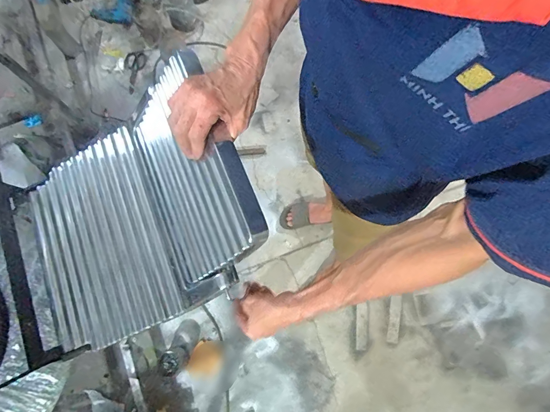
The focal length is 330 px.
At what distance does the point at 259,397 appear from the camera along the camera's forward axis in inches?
50.77

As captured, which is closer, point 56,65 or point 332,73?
point 332,73

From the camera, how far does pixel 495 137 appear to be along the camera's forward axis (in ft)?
0.712

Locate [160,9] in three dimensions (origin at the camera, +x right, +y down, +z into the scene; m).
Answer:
(-0.554, -0.953, 1.613)

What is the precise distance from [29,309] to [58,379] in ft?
0.885

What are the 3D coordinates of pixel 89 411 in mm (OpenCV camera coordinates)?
(-713, 790, 1281)

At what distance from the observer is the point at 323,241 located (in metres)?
1.464

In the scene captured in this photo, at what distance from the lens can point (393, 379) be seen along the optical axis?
128.9cm

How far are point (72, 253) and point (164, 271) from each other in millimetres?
211

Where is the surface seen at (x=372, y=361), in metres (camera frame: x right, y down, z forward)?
(0.381, 0.604, 1.297)

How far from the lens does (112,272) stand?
616 mm

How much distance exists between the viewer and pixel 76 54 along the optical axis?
1708mm

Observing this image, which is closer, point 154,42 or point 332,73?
point 332,73

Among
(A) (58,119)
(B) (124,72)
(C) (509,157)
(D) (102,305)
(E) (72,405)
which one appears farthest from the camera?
(B) (124,72)

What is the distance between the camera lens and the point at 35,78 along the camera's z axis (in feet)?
5.063

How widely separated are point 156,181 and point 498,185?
504 mm

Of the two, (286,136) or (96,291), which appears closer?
(96,291)

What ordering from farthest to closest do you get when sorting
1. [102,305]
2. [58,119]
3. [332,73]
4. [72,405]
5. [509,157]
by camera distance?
[58,119]
[72,405]
[102,305]
[332,73]
[509,157]

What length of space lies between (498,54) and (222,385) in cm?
139.9

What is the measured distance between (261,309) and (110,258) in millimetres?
316

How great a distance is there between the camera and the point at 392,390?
4.190ft

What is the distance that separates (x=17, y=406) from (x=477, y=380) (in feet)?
4.854

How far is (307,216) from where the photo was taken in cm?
146.8
